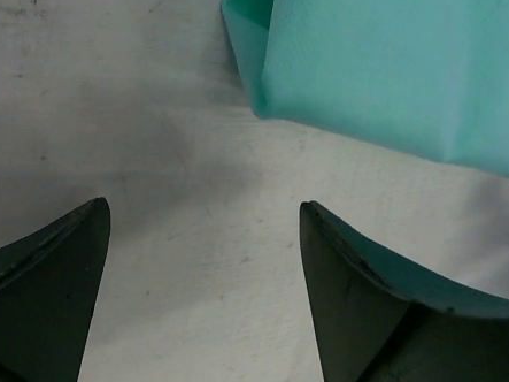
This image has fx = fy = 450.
Query: how far ahead along the gripper direction is the teal cloth at (405, 14)
Use cm. Leave out the unit.
Result: 6.5
Query: How far to the side of the end effector does the teal cloth at (405, 14) lie? Use cm. Leave out the unit. Use signs: + is right.
Result: 7.2
